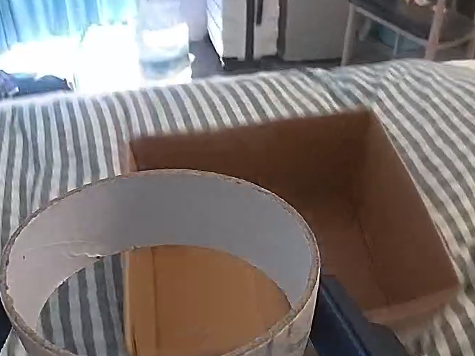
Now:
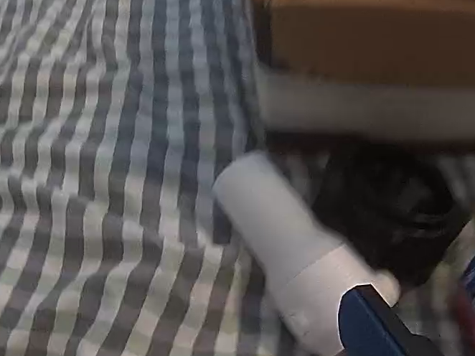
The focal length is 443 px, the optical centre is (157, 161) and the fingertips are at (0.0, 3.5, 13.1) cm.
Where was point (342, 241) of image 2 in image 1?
out of view
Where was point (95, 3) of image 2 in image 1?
[8, 266]
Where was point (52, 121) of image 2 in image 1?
out of view
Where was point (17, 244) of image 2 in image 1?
out of view
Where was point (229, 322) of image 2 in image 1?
out of view
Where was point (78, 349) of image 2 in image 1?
out of view
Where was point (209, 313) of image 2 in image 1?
out of view
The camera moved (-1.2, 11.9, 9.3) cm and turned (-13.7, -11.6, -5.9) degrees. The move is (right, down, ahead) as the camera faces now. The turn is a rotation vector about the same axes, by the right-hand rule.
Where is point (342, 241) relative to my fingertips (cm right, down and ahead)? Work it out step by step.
Match in image 1: out of view, so can't triangulate
Estimated depth ≈ 18.2 cm
Right of the camera ≈ 8.2 cm
Down from the camera ≈ 3.5 cm
From the fingertips = (right, down, depth) − fingertips = (8.2, 3.5, 18.2) − (0.0, 3.5, 13.1) = (8.2, 0.0, 5.1) cm
Is that point where the fingertips would close? no
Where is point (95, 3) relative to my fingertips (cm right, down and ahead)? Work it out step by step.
Match in image 1: (8, 266)
Lens distortion: too large to triangulate
Estimated depth ≈ 33.6 cm
Right of the camera ≈ -5.0 cm
Down from the camera ≈ -12.7 cm
From the fingertips = (right, down, depth) − fingertips = (-5.0, -12.7, 33.6) − (0.0, 3.5, 13.1) = (-5.0, -16.2, 20.5) cm
Is that point where the fingertips would close? no
